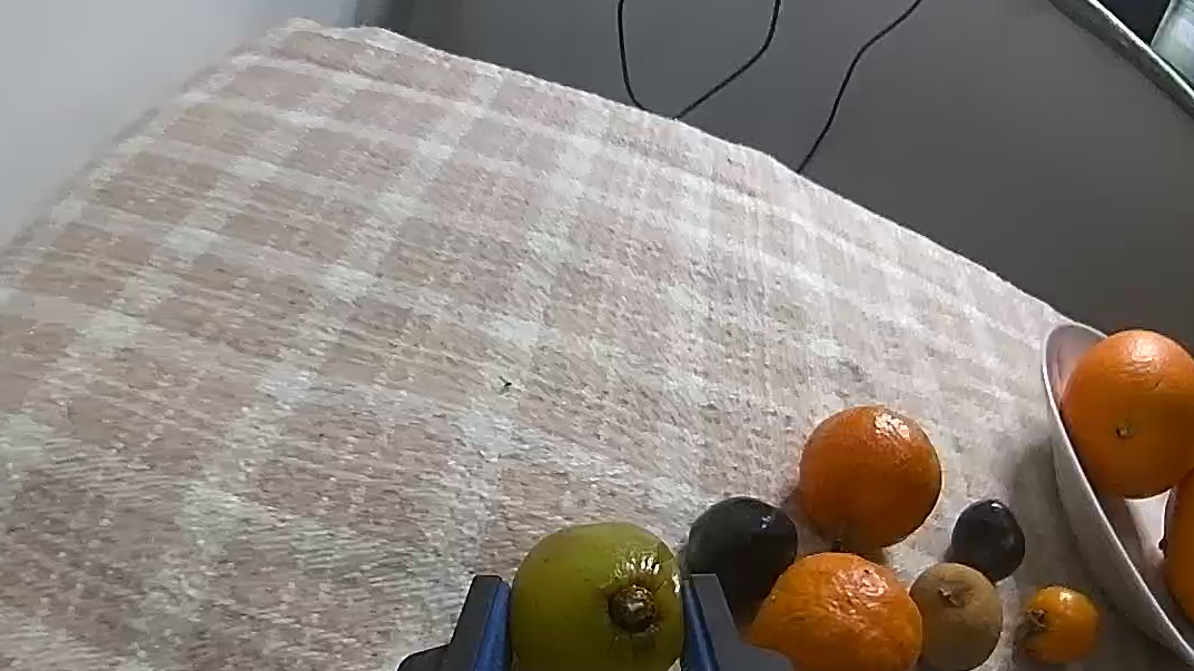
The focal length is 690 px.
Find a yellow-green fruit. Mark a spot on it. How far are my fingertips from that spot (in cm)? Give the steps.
Where the fingertips would meet: pixel (595, 598), depth: about 13.1 cm
Yellow-green fruit: pixel (599, 591), depth: about 11.1 cm
Forward = object depth - fingertip depth = 11.1 - 13.1 = -2.0 cm
Right of the fingertips: about 0.1 cm
Down from the fingertips: about -0.7 cm
Distance = sqrt(forward^2 + right^2 + down^2) = sqrt((-2.0)^2 + 0.1^2 + (-0.7)^2) = 2.1 cm
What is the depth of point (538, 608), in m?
0.113
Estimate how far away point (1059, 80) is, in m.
0.459
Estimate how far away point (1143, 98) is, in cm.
44.4
